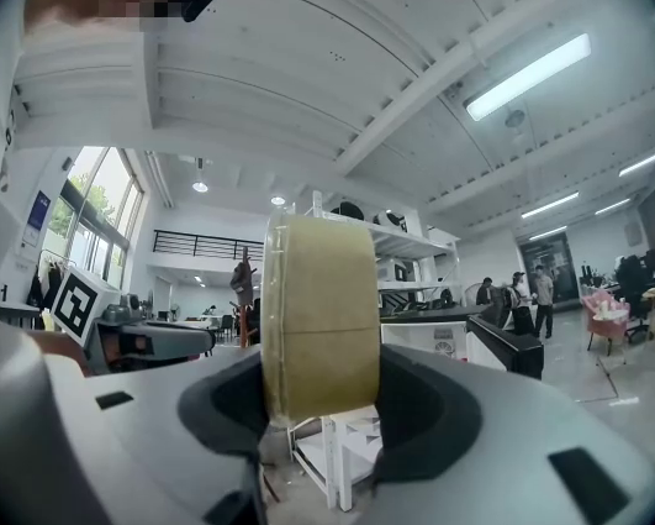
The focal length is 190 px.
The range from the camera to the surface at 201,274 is 583.3 cm.
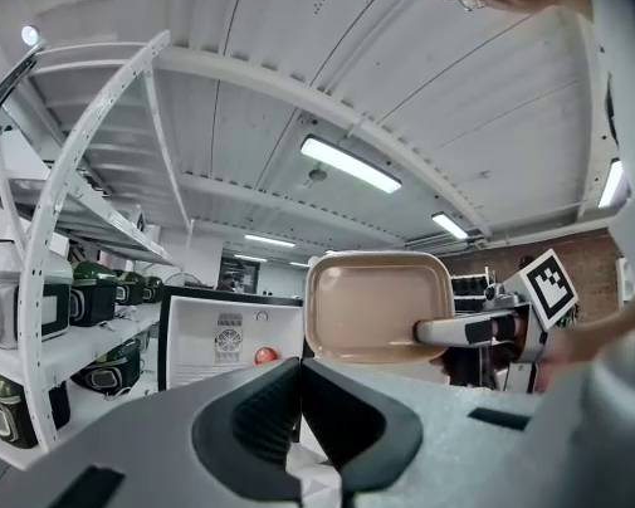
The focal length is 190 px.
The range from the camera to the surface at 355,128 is 151.2 cm.
